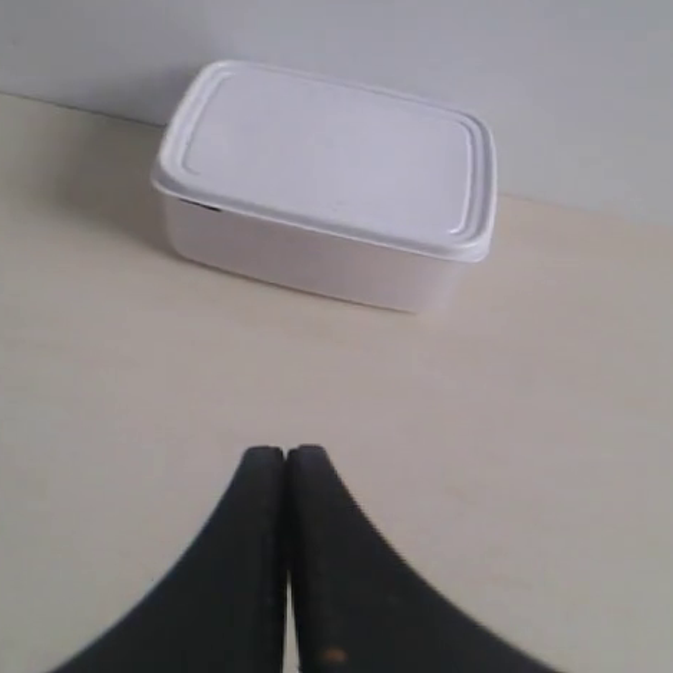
Question: You're trying to reach the white container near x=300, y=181. Move left or right?
Answer: right

Question: Measured only along the gripper's pointing direction, how far away from the fingertips is the white container, in millimeters? Just the number.
Answer: 300

